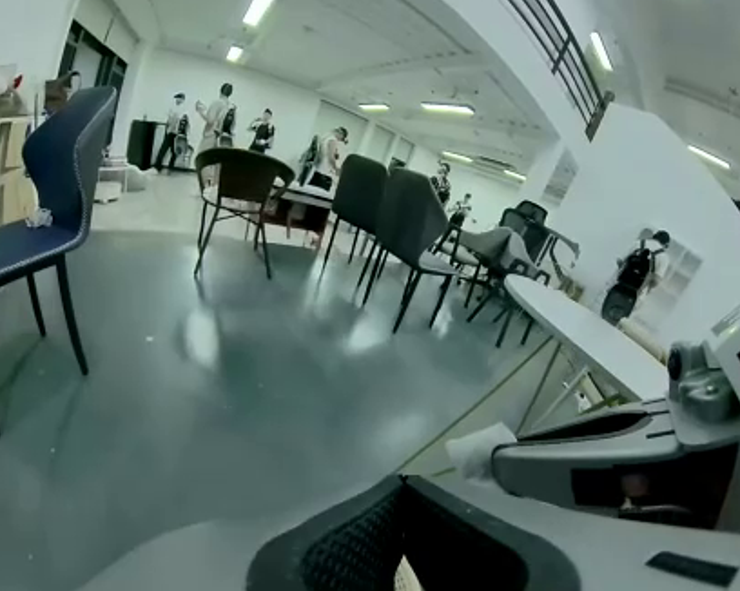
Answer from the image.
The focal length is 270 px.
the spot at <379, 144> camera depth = 6387 mm
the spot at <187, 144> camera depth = 5687 mm
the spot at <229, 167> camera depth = 1284 mm
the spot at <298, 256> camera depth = 2238 mm
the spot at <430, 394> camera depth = 1190 mm
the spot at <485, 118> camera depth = 4633 mm
